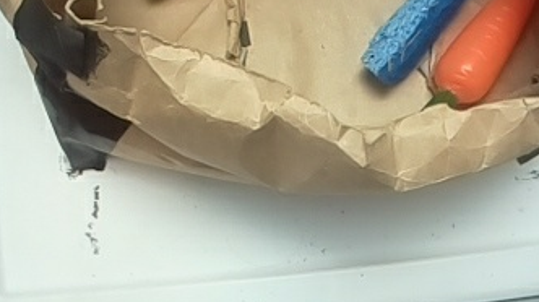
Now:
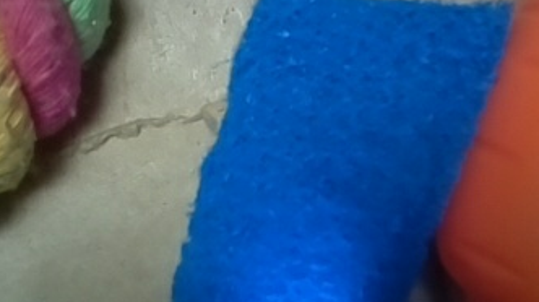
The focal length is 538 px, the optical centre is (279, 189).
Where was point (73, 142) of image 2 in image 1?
out of view
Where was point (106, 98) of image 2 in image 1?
out of view
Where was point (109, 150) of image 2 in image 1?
out of view
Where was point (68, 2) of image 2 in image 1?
out of view
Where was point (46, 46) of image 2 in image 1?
out of view
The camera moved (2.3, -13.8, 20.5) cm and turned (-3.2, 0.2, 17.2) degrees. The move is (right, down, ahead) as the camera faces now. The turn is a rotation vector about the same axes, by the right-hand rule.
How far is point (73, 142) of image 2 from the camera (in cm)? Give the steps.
In image 1: out of view, so can't triangulate
Estimated depth ≈ 8.0 cm
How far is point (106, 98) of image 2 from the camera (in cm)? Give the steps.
In image 1: out of view, so can't triangulate
Estimated depth ≈ 8.0 cm
